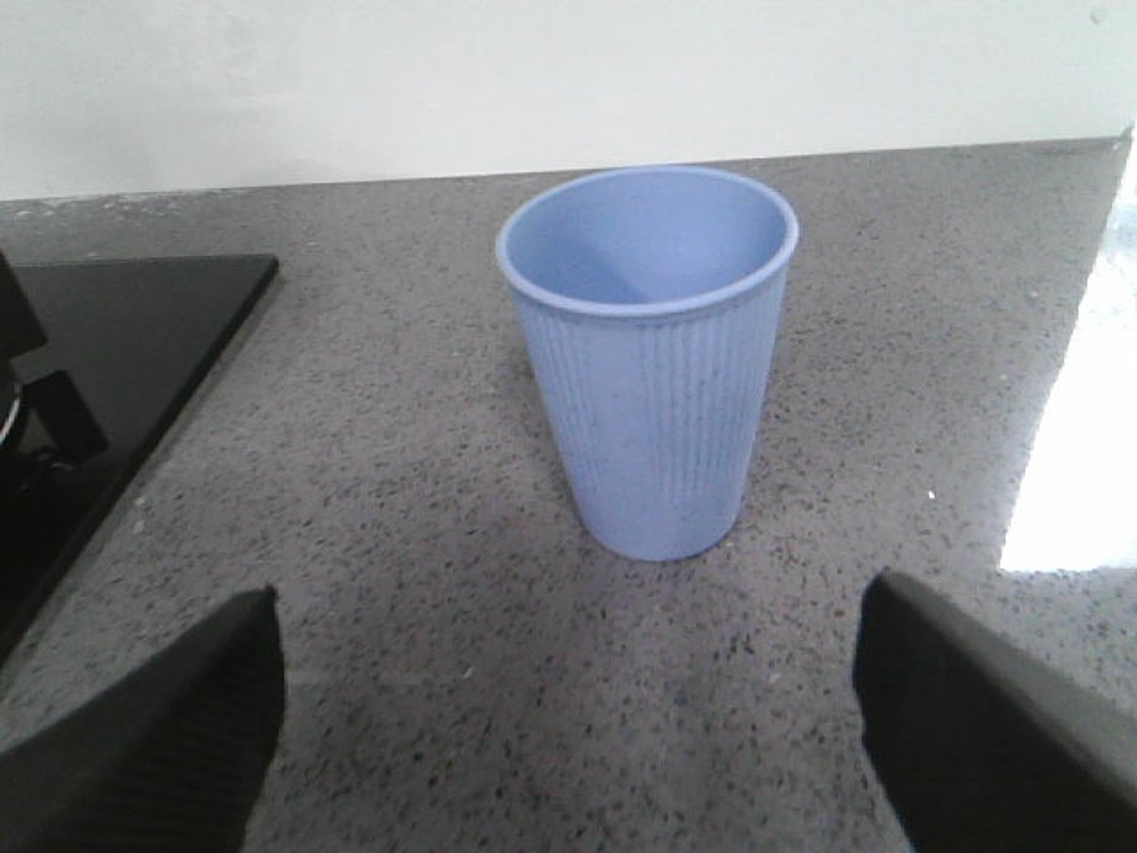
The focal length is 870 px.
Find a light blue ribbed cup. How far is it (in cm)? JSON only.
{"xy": [645, 274], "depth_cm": 28.7}
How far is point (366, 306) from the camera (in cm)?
43.0
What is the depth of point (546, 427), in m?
0.343
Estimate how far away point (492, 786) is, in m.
0.231
